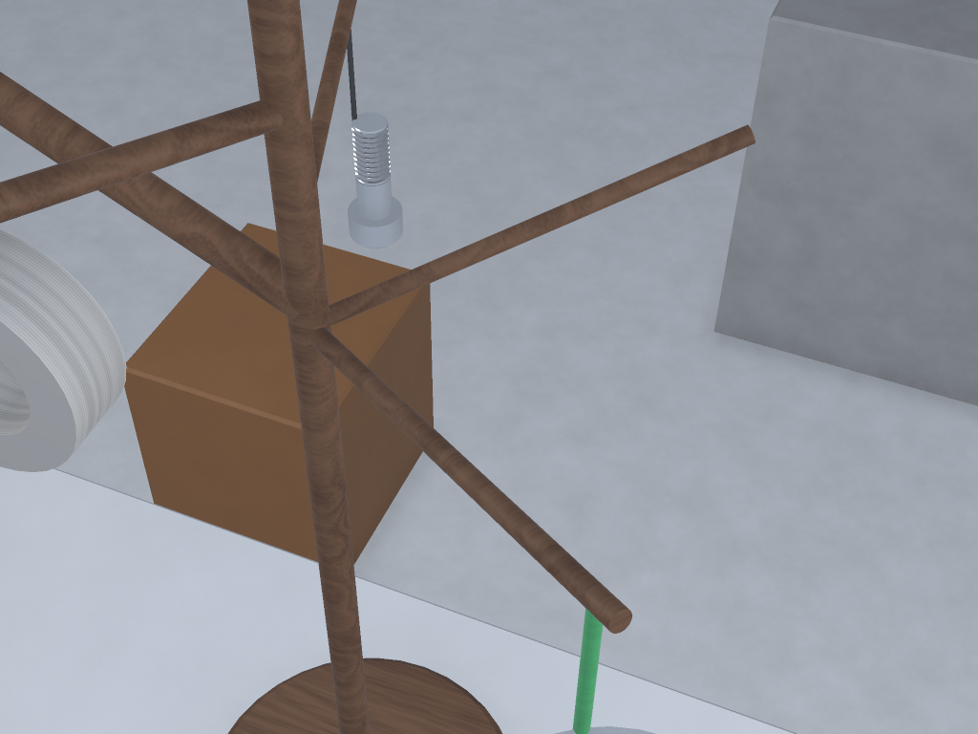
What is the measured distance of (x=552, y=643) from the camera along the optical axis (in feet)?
5.42

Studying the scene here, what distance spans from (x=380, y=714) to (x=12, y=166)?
6.458 ft

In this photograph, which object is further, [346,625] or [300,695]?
[300,695]

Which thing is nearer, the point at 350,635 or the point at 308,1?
the point at 350,635

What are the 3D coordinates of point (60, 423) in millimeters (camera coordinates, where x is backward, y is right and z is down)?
(-279, -88, 12)

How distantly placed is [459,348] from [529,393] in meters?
0.14

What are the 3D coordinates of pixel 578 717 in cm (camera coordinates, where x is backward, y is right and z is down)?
(-30.2, 2.0, 7.8)

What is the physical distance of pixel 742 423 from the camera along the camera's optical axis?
191.6cm

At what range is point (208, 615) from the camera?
632 mm

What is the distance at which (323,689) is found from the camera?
58.9 cm

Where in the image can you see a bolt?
[373, 185]

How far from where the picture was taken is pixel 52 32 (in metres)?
2.63

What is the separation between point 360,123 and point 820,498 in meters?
1.49

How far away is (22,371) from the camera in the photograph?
0.27 meters

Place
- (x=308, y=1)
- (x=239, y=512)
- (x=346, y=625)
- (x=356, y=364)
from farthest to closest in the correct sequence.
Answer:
(x=308, y=1), (x=239, y=512), (x=346, y=625), (x=356, y=364)

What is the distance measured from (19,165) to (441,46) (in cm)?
81.8

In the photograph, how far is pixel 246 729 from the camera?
1.886ft

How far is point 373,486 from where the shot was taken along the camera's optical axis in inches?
67.48
